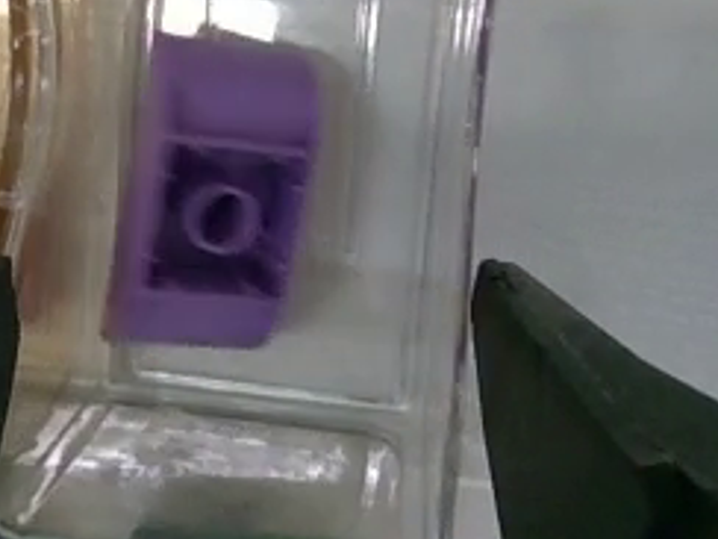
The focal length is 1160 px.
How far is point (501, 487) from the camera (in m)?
0.13
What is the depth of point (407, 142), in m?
0.24
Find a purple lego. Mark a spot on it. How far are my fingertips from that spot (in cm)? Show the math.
Where the fingertips would meet: pixel (239, 288), depth ~ 14.9 cm
Purple lego: pixel (210, 222), depth ~ 22.3 cm
Ahead = object depth - fingertip depth = 22.3 - 14.9 = 7.4 cm
Right of the fingertips ~ -0.8 cm
Down from the fingertips ~ -0.3 cm
Total distance = sqrt(ahead**2 + right**2 + down**2) = sqrt(7.4**2 + (-0.8)**2 + (-0.3)**2) = 7.4 cm
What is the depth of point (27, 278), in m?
0.20
